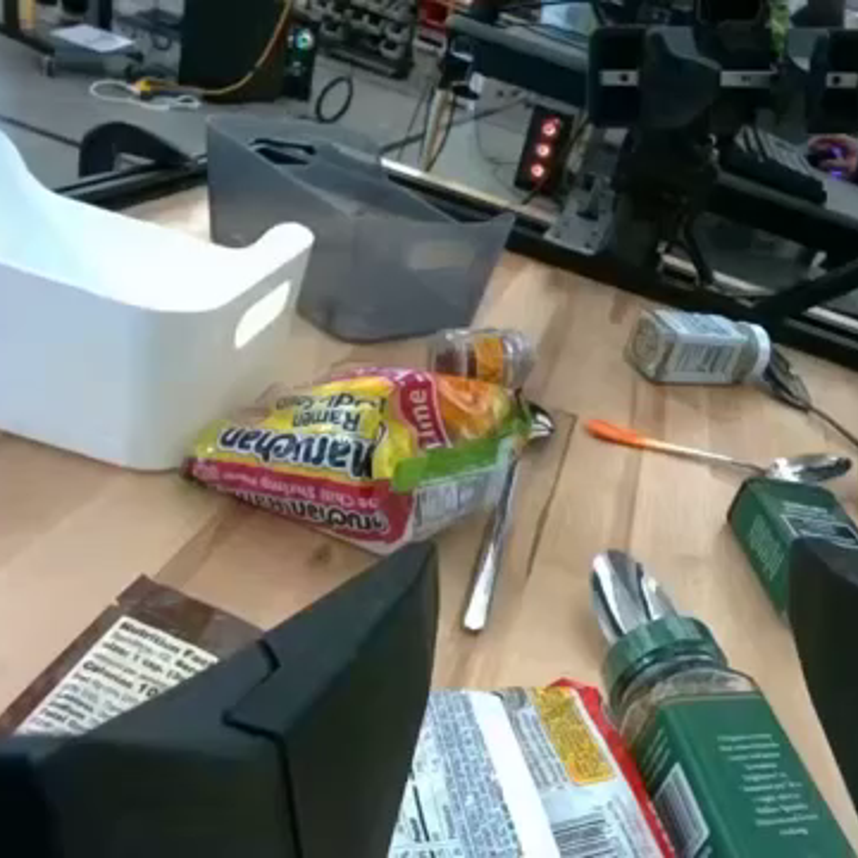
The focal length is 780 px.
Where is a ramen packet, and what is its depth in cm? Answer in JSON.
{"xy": [375, 451], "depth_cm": 30.0}
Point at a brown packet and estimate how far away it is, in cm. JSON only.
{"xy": [156, 639], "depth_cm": 24.6}
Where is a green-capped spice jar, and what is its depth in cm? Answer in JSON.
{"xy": [740, 801], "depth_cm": 22.0}
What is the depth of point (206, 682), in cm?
6.7
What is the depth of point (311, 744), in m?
0.06
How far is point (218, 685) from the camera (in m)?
0.07
